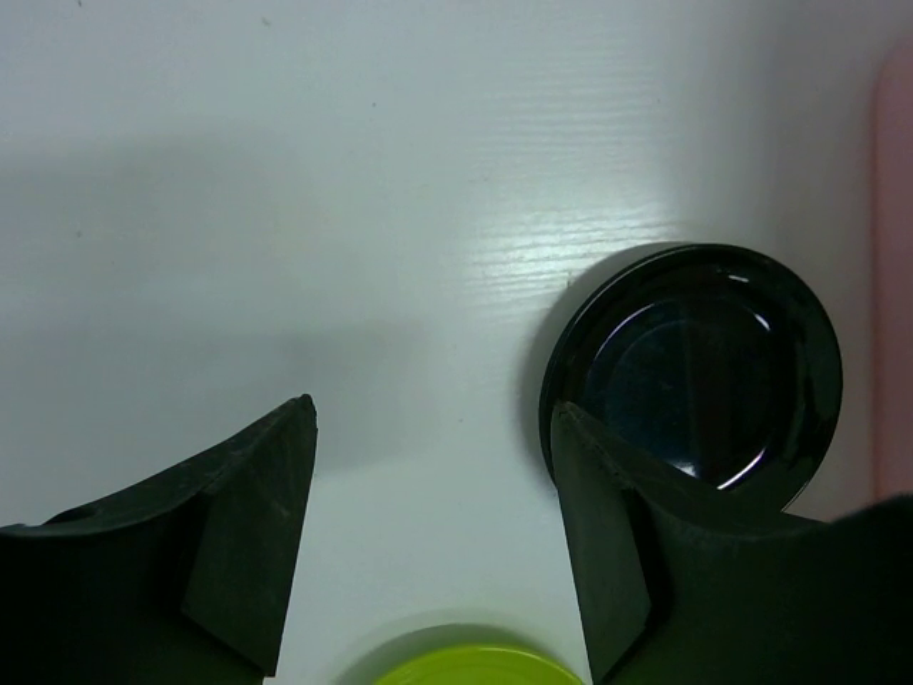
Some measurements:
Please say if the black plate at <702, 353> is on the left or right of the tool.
right
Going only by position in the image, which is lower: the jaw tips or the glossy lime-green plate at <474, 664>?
the glossy lime-green plate at <474, 664>
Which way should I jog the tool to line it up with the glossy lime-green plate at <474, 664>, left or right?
right
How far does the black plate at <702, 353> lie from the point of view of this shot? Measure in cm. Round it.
approx. 26 centimetres
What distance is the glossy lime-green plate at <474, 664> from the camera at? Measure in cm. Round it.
approx. 28 centimetres
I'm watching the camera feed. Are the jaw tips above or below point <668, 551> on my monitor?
above
